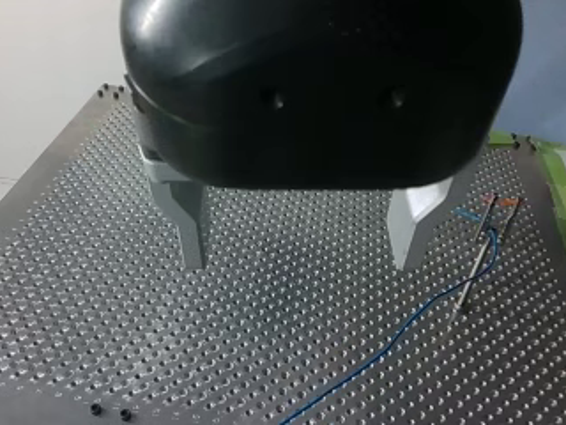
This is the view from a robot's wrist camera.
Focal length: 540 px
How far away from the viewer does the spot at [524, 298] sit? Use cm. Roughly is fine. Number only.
69
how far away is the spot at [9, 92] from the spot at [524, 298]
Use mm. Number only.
1560
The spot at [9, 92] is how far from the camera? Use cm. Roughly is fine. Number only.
164
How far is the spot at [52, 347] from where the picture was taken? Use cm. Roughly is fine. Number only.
57
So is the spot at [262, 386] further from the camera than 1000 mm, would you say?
no
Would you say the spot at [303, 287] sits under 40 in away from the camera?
yes
